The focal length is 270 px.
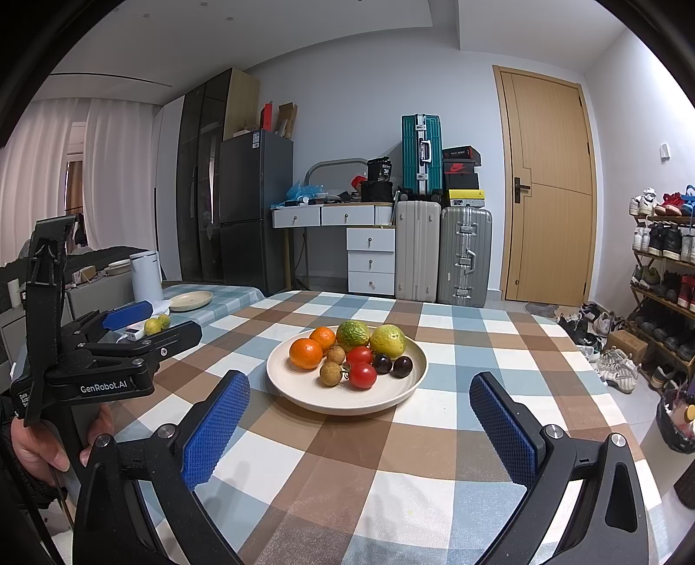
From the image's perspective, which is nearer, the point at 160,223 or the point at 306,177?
the point at 306,177

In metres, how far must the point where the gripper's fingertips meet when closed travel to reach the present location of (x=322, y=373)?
0.173

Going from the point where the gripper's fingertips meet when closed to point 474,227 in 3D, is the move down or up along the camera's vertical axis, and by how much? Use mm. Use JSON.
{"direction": "up", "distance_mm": 498}

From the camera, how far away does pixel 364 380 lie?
281 mm

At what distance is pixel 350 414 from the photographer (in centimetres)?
23.1

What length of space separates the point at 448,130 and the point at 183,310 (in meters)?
2.206

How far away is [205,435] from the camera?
6.3cm

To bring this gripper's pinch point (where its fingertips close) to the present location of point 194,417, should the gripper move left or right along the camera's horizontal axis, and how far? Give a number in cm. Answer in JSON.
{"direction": "left", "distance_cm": 5.3}

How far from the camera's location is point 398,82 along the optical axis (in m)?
1.745

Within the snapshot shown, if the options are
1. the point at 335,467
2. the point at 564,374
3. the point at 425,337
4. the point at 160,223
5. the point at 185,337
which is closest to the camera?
the point at 185,337

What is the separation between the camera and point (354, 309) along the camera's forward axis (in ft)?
1.841

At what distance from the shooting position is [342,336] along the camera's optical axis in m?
0.355

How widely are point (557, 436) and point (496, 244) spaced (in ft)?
7.363

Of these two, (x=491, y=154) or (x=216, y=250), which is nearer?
(x=491, y=154)

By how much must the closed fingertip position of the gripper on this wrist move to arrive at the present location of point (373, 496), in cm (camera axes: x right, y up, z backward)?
(0.9, -10.8, -2.9)

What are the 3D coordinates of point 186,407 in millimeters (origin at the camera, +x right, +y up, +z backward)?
(-196, -120, -236)

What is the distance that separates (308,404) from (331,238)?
216.1 centimetres

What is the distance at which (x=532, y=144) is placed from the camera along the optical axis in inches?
62.66

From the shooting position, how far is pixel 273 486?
16.2 cm

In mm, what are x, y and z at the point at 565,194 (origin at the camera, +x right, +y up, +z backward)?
(1744, 898, -1627)

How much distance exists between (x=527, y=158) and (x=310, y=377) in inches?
92.25

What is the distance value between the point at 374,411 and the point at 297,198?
78.97 inches

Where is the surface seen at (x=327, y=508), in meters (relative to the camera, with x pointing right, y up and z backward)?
(-0.023, -0.148, -0.147)

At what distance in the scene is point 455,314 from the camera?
52.5 centimetres

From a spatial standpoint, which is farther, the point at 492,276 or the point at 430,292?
the point at 492,276

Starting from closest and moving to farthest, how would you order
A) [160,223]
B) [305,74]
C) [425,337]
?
[425,337]
[305,74]
[160,223]

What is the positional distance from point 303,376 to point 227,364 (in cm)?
11.8
